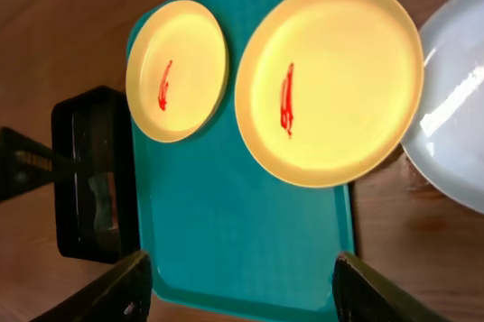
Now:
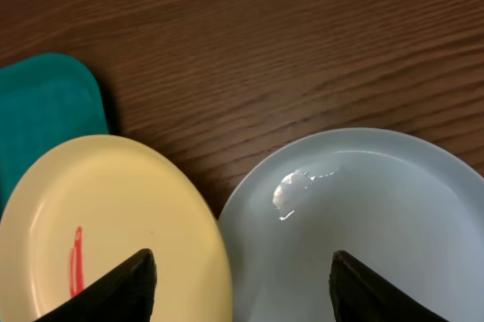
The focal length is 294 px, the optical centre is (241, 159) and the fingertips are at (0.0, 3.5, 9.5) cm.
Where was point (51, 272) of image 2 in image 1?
[268, 96]
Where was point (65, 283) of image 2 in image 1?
[277, 103]
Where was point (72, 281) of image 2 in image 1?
[283, 102]
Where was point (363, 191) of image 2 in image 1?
out of view
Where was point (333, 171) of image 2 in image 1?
out of view
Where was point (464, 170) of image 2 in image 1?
out of view
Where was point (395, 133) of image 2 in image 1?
out of view
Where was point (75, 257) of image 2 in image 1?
[286, 85]
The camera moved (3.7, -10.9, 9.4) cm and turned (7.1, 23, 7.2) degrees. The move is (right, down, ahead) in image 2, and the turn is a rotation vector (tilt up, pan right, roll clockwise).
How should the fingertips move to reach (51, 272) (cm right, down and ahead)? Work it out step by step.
In image 1: (268, 96)
Lens distortion: small
Without the rotation = (268, 96) rotated by (-7.1, -23, -7.2) degrees = (141, 136)
Disparity in y = 136 − 272 = -136 px
Pixels from centre = 136 − 159 = -23 px
Depth = (focal length × move down − pixels from centre × move ahead) / disparity = (294 × (-10.9) − (-23) × 9.4) / (-136) = (-3204.6 − (-216.2)) / (-136) = -2988.4 / (-136) = 22.0 cm
Right of the camera ≈ -14.4 cm
Down from the camera ≈ 8.6 cm
From the fingertips = (right, down, depth) − fingertips = (-14.4, 8.6, 22.0) − (0.0, 3.5, 9.5) = (-14.4, 5.1, 12.5) cm
Between the fingers? no
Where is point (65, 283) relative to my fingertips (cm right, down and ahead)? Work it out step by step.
In image 1: (277, 103)
Lens distortion: small
Without the rotation = (277, 103) rotated by (-7.1, -23, -7.2) degrees = (152, 143)
Disparity in y = 143 − 283 = -140 px
Pixels from centre = 143 − 159 = -16 px
Depth = (focal length × move down − pixels from centre × move ahead) / disparity = (294 × (-10.9) − (-16) × 9.4) / (-140) = (-3204.6 − (-150.4)) / (-140) = -3054.2 / (-140) = 21.8 cm
Right of the camera ≈ -13.2 cm
Down from the camera ≈ 9.4 cm
From the fingertips = (right, down, depth) − fingertips = (-13.2, 9.4, 21.8) − (0.0, 3.5, 9.5) = (-13.2, 5.9, 12.3) cm
Between the fingers? no
